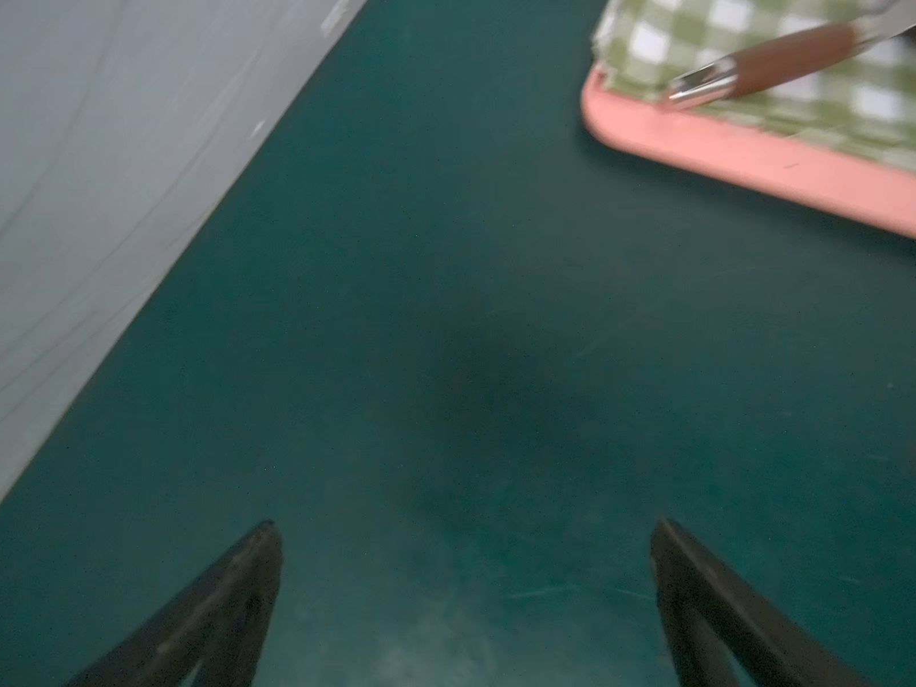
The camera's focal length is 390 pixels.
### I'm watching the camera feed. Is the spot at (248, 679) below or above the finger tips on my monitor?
below

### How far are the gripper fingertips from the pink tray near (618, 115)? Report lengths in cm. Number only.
26.5

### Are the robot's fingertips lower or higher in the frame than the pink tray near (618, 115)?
lower

